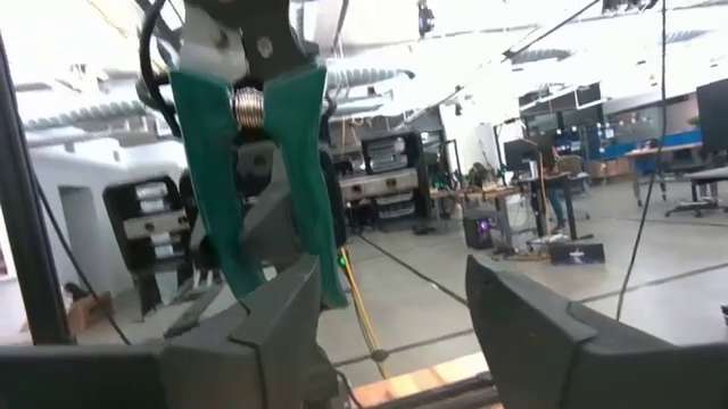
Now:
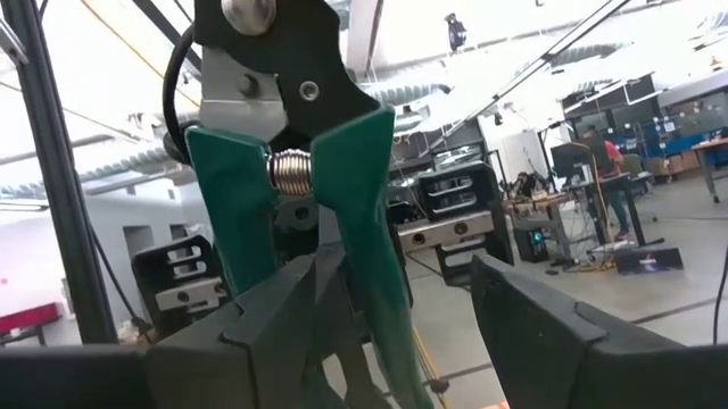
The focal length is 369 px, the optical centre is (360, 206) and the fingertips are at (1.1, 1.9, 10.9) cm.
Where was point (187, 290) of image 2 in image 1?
[152, 222]
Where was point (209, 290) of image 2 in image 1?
[174, 223]
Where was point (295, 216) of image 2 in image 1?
[253, 163]
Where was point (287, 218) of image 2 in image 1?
[247, 165]
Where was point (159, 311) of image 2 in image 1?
[126, 240]
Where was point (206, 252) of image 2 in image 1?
[172, 189]
